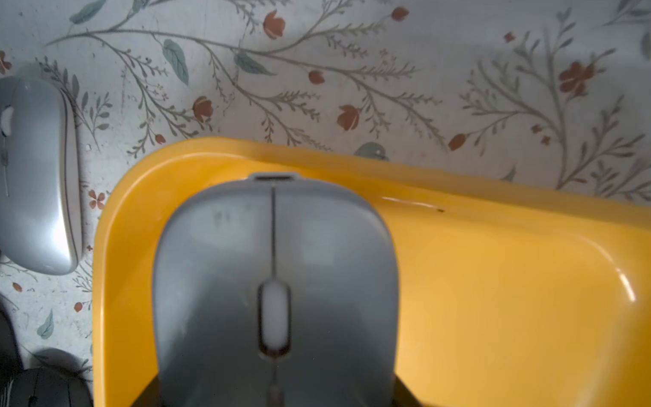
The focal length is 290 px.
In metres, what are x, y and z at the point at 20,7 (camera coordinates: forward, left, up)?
(0.142, 0.176, 0.107)

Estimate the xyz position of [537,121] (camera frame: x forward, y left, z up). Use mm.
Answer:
(152, -96, 35)

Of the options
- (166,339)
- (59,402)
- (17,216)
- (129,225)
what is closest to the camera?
(166,339)

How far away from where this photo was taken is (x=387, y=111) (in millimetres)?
152

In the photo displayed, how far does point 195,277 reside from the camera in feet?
0.193

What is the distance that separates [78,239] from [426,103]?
0.215 m

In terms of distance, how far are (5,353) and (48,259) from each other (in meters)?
0.095

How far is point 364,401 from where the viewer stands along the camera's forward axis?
0.229ft

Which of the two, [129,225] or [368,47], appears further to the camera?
[368,47]

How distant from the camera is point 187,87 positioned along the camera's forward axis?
15.0 centimetres

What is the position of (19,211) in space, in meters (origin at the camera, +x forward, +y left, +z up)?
(0.140, 0.177, -0.004)

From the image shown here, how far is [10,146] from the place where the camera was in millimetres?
134

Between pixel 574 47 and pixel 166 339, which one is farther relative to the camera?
pixel 574 47

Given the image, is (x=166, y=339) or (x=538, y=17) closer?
(x=166, y=339)

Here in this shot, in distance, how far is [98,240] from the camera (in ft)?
0.312

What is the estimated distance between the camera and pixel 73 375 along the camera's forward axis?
0.182 m

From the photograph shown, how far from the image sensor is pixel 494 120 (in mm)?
152

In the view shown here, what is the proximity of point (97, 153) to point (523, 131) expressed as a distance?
0.231 meters

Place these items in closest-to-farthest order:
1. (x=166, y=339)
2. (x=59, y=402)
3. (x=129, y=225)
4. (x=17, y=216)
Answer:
(x=166, y=339)
(x=129, y=225)
(x=17, y=216)
(x=59, y=402)

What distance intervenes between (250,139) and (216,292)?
109 mm

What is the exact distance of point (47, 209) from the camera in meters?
0.140

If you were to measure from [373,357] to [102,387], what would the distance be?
0.381 ft

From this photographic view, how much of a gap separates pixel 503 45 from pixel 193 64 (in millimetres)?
150
